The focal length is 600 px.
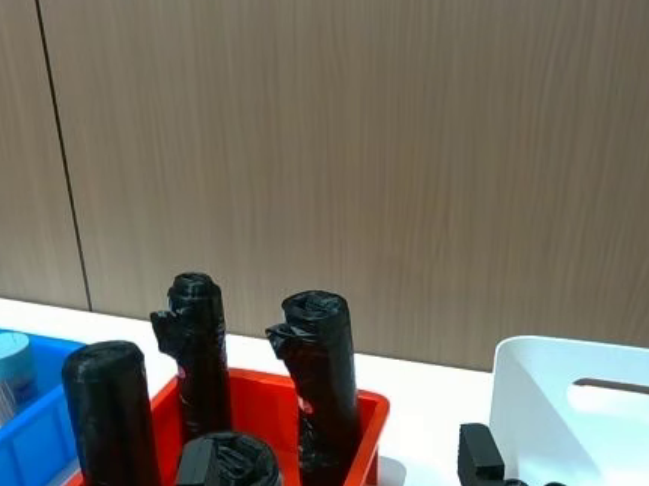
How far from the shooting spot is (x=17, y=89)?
2.214 ft

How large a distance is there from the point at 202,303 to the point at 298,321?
3.29 inches

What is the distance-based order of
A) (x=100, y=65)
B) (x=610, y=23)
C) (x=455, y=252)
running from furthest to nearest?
(x=100, y=65), (x=455, y=252), (x=610, y=23)

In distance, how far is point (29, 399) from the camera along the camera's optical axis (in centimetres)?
50.8

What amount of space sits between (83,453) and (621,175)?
47.1 centimetres

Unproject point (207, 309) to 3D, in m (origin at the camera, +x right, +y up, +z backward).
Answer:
(-0.085, -0.048, -0.428)

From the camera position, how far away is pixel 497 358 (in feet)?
1.403

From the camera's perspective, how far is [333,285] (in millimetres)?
637

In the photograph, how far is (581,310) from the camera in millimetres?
564

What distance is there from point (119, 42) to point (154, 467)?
44.9 centimetres

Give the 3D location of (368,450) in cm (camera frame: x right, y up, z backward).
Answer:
(2.9, -13.9, -39.1)

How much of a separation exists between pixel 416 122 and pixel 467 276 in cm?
15.9

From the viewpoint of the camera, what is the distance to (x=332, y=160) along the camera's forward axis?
592 millimetres

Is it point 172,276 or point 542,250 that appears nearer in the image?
point 542,250

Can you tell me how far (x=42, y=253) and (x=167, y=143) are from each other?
0.246 m

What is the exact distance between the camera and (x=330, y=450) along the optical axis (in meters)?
0.410

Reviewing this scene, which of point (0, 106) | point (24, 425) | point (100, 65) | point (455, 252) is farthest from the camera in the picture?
point (0, 106)

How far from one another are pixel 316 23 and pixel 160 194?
10.13 inches

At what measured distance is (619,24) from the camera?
1.577ft

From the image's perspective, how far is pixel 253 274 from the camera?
0.664m

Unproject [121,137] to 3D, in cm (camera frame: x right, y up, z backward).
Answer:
(-22.5, 11.6, -65.8)

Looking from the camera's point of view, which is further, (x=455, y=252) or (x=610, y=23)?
(x=455, y=252)

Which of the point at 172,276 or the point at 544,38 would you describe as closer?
the point at 544,38
